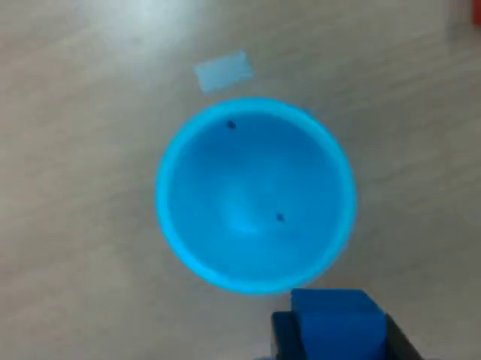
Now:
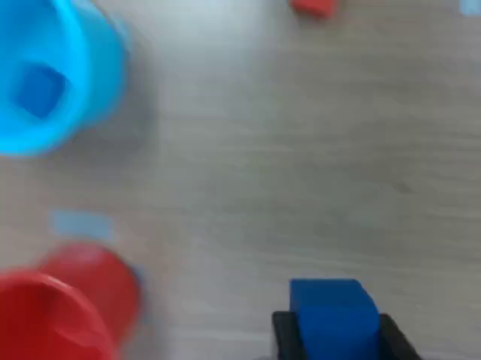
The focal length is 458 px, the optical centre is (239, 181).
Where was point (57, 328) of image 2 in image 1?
out of view
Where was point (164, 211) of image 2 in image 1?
[406, 271]
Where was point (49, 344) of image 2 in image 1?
out of view
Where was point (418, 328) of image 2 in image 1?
out of view
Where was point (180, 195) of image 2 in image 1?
[419, 249]
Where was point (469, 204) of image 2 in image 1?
out of view
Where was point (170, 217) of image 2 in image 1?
[414, 275]
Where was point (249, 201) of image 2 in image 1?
out of view
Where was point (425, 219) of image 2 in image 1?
out of view
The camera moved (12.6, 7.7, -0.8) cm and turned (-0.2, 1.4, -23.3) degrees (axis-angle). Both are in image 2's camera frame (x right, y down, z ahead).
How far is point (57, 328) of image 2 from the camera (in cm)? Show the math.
Match in image 1: out of view, so can't triangulate
Depth by eye ≈ 35.3 cm
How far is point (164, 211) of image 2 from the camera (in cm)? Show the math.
Match in image 1: (406, 271)
Lens distortion: small
Without the rotation = (406, 271) rotated by (0.2, -1.4, 23.3) degrees = (345, 325)
Shift in x = 345 - 164 = 181 px
Pixels from centre = 345 - 239 = 106 px
Depth = (focal length * move right - pixels from centre * move ahead) / shift = (458 * 12.6 - 106 * (-0.8)) / 181 = (5770.8 - (-84.8)) / 181 = 5855.6 / 181 = 32.4 cm
